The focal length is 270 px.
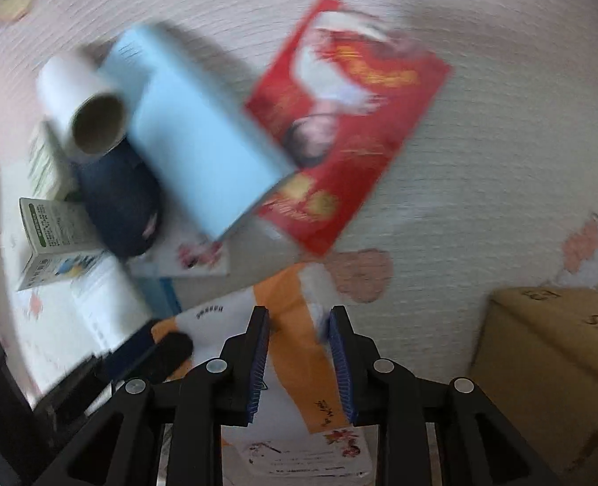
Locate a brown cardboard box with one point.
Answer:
(559,369)

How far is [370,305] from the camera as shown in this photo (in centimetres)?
17.9

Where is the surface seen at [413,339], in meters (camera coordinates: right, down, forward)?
(0.084, 0.071, 0.180)

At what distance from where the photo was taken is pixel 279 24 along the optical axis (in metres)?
0.144

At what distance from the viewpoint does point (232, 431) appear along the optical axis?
0.475 feet

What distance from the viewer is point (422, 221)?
0.561 feet

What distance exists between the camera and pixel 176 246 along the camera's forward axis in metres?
0.181

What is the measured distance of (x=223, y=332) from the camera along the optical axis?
131mm

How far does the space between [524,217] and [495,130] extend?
6.9 cm

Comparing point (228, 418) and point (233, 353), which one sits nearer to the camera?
point (228, 418)

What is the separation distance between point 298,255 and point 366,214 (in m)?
0.052

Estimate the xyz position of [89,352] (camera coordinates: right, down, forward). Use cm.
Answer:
(-23.8, 12.6, 22.4)

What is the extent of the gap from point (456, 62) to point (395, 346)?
0.219 m

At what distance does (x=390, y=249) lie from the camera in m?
0.176

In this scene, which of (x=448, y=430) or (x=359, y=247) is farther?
(x=359, y=247)

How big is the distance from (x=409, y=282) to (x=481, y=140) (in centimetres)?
11.7

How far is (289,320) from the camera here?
0.390 feet

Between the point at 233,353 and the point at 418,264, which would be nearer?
the point at 233,353
